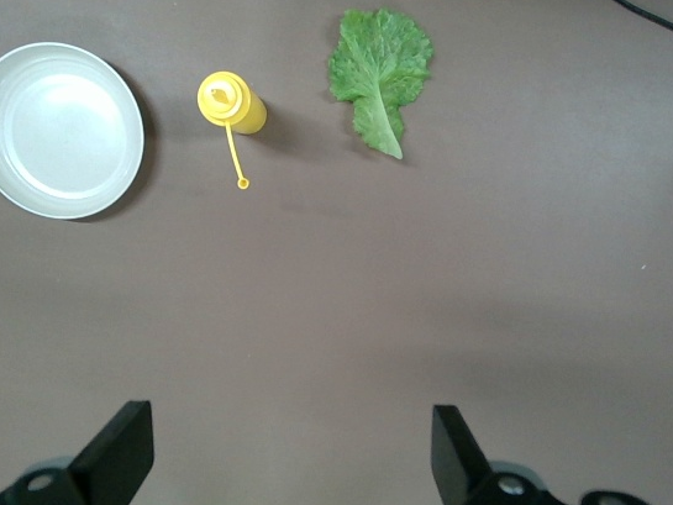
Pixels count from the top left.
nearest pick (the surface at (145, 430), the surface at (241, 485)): The surface at (145, 430)
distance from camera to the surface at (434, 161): 57.5 cm
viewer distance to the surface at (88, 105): 55.0 cm
